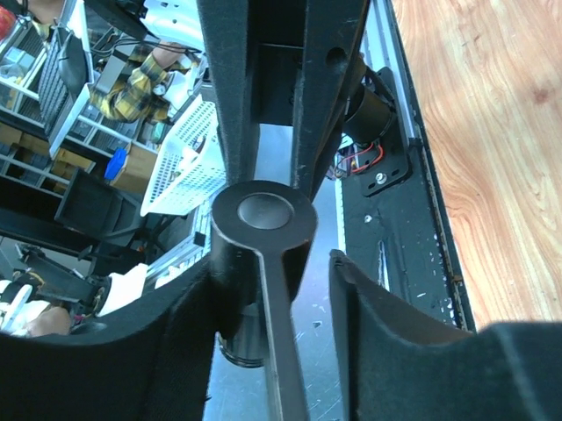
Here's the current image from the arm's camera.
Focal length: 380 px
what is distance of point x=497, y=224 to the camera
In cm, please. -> ~32.9 cm
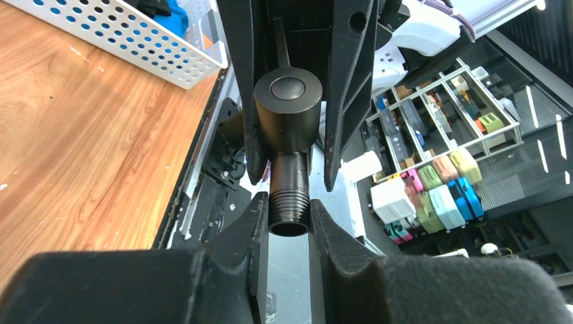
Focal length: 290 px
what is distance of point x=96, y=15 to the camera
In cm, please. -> ~33.3 cm
